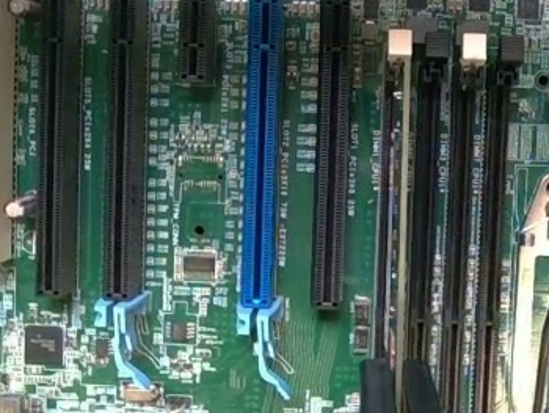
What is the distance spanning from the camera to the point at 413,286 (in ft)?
0.613

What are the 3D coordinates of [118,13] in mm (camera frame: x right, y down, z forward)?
(-45, -56, 180)

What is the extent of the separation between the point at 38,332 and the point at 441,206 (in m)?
0.130

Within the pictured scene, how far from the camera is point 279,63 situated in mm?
181

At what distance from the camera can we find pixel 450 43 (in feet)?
0.576

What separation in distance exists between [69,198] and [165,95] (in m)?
0.042

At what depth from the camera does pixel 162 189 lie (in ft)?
0.638

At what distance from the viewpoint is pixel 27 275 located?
20.3 centimetres

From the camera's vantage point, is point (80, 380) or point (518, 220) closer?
point (518, 220)

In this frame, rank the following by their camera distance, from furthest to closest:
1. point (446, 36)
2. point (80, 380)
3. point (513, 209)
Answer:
point (80, 380)
point (513, 209)
point (446, 36)

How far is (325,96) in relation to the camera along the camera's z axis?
17.9 cm

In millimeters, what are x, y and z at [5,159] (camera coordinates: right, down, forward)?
(-79, -14, 192)

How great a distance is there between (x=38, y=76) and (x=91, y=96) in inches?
0.62

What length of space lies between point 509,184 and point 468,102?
2.8cm

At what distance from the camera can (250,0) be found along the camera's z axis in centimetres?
17.6

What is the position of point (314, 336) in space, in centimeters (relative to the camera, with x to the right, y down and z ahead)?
(1.3, 4.0, 19.4)

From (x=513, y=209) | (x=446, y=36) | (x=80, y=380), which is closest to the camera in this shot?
(x=446, y=36)

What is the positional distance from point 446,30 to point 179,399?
0.458 feet

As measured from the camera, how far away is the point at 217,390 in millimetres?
200

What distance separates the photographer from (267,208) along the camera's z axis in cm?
18.3

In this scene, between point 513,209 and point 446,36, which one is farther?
point 513,209

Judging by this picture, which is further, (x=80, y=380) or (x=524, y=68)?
(x=80, y=380)

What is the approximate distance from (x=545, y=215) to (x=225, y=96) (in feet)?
0.340
